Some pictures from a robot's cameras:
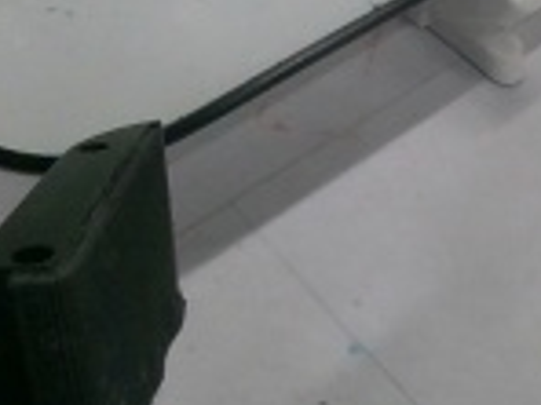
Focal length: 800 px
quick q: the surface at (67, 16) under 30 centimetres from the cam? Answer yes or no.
yes
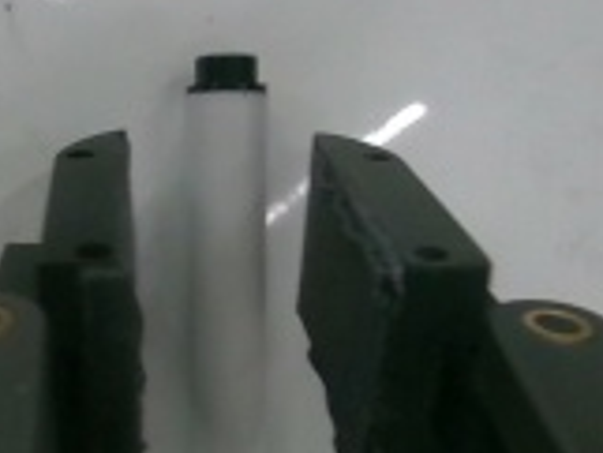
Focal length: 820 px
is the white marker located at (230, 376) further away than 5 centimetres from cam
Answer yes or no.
yes
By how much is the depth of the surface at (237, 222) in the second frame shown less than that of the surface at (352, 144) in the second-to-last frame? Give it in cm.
8.0 centimetres
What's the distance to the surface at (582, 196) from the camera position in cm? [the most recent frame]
13.8 centimetres
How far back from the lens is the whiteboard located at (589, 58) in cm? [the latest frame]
13.7 centimetres
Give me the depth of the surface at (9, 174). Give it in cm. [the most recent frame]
10.1 centimetres
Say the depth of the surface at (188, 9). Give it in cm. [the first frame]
14.6 centimetres
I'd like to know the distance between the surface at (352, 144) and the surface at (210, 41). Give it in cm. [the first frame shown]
4.7 centimetres
